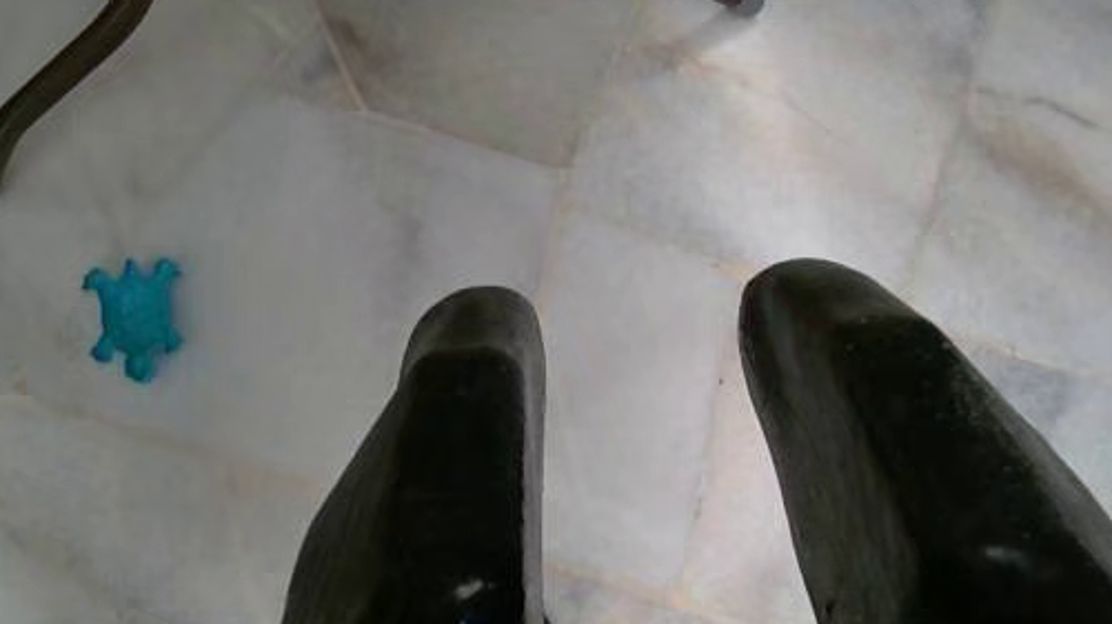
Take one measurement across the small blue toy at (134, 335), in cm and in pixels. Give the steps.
Actual size ≈ 9.0 cm
Edges: (129, 260), (137, 380)
Size in the image = √((137 - 129)² + (380 - 260)²) = 120 px
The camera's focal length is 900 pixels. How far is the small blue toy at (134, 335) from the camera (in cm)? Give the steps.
Depth = focal length · actual size / size in the image = 900 · 9.0 / 120 = 67.5 cm
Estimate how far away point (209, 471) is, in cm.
65.6
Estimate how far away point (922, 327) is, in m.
0.116
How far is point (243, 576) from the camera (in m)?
0.643
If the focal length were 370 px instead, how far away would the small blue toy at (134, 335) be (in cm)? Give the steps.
Depth = focal length · actual size / size in the image = 370 · 9.0 / 120 = 27.8 cm
